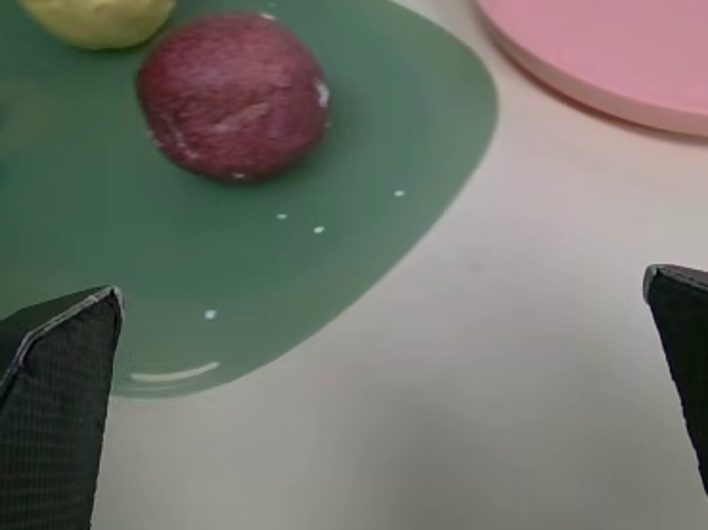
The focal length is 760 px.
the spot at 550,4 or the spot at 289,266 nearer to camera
spot at 289,266
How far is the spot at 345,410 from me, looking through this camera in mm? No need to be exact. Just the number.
213
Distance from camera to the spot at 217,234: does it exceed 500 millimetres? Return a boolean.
false
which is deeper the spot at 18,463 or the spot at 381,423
spot at 381,423
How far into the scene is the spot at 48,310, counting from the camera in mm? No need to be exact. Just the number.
83
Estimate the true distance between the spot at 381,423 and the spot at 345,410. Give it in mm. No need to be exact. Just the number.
11
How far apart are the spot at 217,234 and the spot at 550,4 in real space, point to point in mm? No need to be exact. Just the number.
179
